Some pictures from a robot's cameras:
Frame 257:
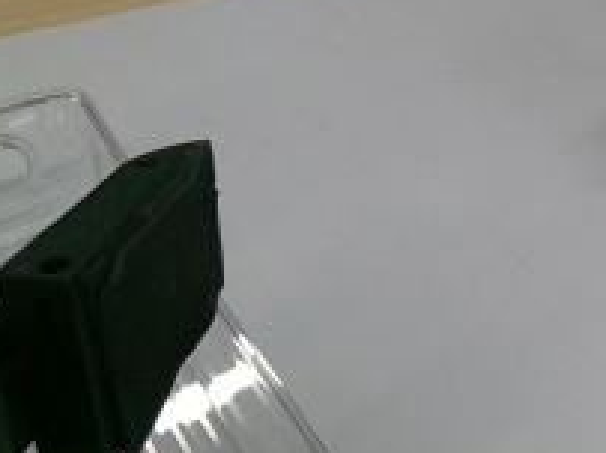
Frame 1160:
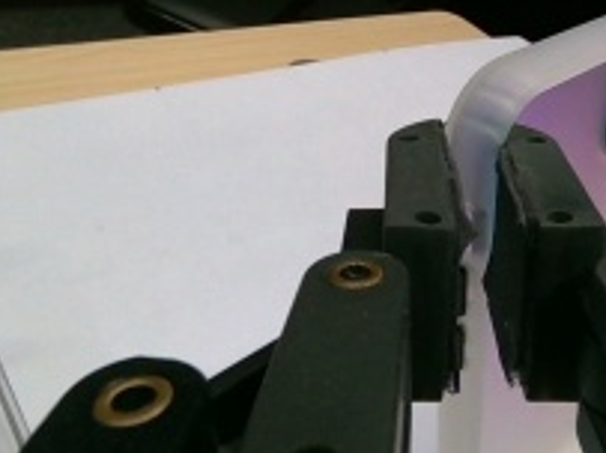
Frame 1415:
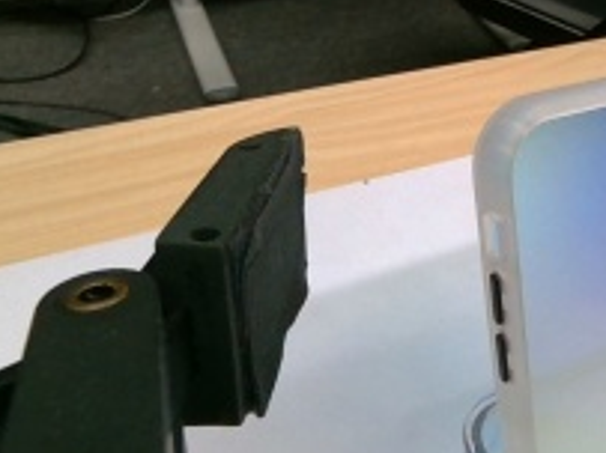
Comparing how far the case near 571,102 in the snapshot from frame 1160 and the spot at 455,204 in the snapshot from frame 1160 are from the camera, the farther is the case near 571,102 in the snapshot from frame 1160.
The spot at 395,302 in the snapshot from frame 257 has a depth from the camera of 30 centimeters.
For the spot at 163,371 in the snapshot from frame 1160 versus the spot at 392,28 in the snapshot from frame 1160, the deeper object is the spot at 392,28 in the snapshot from frame 1160.
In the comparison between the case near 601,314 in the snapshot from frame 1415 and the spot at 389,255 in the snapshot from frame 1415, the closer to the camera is the case near 601,314 in the snapshot from frame 1415.
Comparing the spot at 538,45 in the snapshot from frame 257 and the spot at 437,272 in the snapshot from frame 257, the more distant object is the spot at 538,45 in the snapshot from frame 257.
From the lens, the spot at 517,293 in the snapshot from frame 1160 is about 8 centimeters away.
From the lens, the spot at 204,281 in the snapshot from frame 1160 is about 33 centimeters away.
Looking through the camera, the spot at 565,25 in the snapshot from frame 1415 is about 84 centimeters away.
